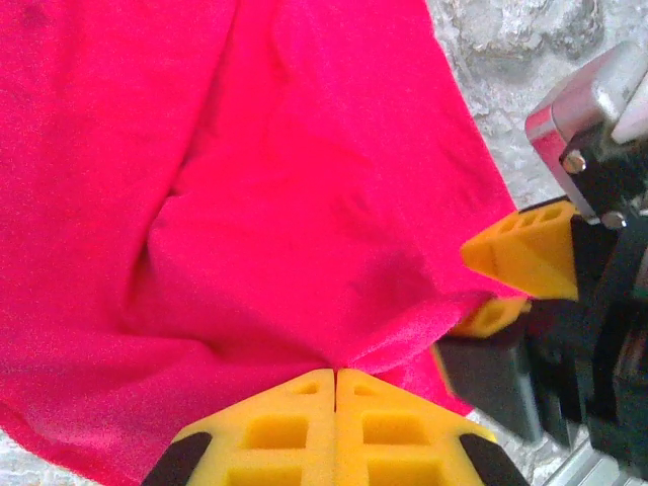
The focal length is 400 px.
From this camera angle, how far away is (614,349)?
11.8cm

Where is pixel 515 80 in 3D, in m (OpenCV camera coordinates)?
(0.168, -0.147, 0.354)

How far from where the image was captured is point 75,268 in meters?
0.21

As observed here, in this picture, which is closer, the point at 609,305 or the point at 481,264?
the point at 609,305

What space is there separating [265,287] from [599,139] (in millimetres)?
172

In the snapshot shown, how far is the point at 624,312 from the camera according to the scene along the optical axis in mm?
120

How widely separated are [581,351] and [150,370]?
0.610ft

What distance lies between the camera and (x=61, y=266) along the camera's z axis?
20.4 cm

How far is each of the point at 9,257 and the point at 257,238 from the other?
12.4cm

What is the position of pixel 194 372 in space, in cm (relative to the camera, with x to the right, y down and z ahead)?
(-6.7, 6.4, 19.8)

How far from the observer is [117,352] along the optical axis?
195 mm

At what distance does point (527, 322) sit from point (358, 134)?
17.9 cm

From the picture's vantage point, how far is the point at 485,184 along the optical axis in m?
0.31

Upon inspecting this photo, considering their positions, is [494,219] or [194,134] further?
[494,219]

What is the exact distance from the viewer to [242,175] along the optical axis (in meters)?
0.24

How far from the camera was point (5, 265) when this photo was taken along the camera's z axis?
0.639ft
